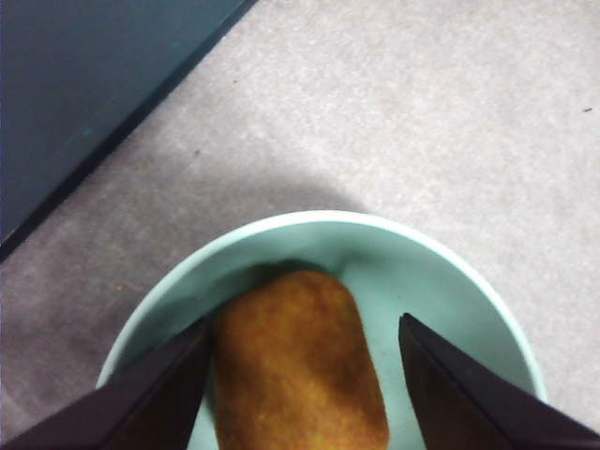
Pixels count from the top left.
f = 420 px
For this image, determine the depth of point 215,232. Use m. Digits only.
0.170
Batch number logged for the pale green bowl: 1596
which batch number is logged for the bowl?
The bowl's logged batch number is 1596.
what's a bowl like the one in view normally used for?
It's normally used for holding or serving food.
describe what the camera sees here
A brownish-orange lumpy item sits in a pale green bowl on a grey speckled surface, with two dark gripper fingers on either side of it and a dark object in the top left corner.
